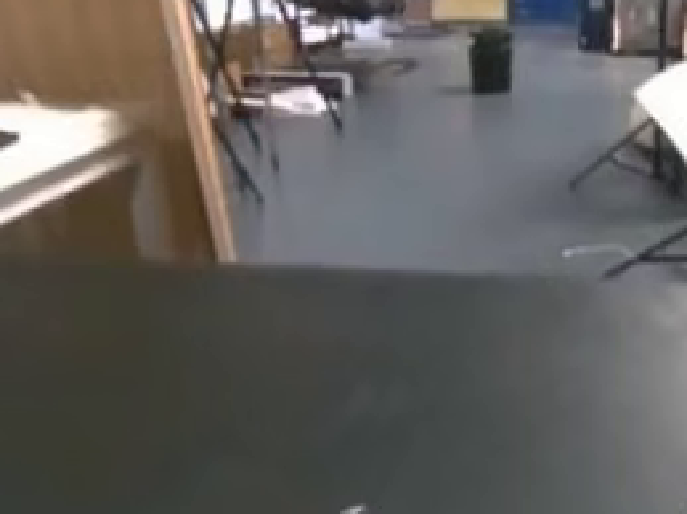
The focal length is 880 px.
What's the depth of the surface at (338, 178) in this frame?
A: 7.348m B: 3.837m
B
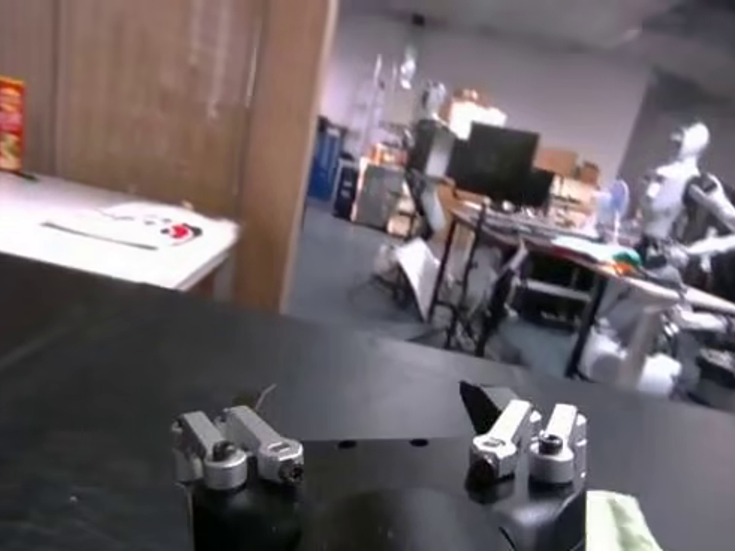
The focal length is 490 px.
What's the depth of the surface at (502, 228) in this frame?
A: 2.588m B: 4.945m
A
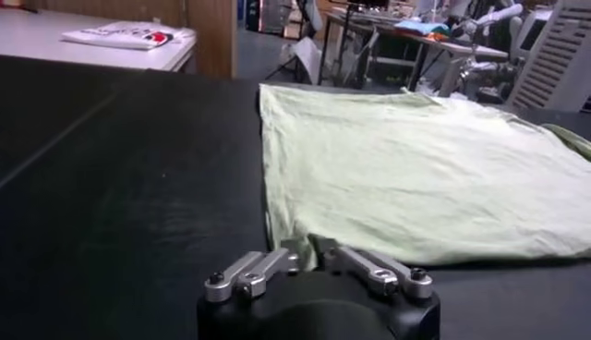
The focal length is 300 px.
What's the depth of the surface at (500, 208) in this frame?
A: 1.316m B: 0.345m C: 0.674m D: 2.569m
B
